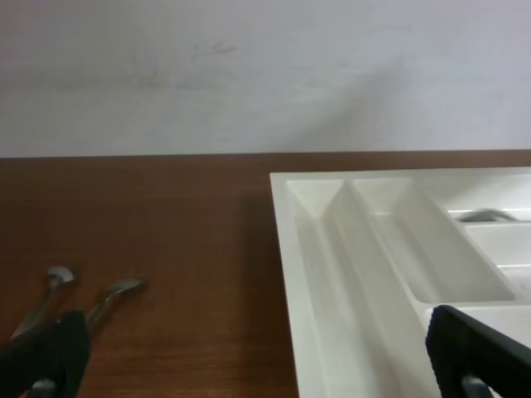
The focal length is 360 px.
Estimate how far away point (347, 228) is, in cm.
40.4
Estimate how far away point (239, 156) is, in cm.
60.7
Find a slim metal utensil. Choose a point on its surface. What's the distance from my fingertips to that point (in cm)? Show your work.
Where the fingertips would meet: pixel (257, 327), depth ~ 9.5 cm
Slim metal utensil: pixel (62, 276), depth ~ 35.1 cm
Ahead = object depth - fingertip depth = 35.1 - 9.5 = 25.6 cm
Right of the fingertips ~ -19.4 cm
Down from the fingertips ~ 4.2 cm
Total distance = sqrt(ahead**2 + right**2 + down**2) = sqrt(25.6**2 + (-19.4)**2 + 4.2**2) = 32.4 cm
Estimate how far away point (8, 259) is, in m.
0.382
